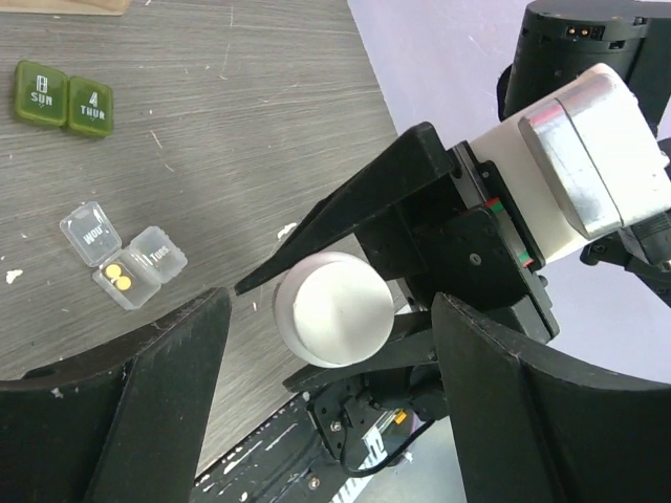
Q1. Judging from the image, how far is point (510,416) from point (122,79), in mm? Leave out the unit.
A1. 379

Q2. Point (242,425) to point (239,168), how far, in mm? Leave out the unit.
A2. 239

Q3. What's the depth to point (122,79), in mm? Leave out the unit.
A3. 340

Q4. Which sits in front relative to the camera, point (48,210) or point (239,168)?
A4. point (48,210)

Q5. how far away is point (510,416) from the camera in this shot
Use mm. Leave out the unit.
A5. 85

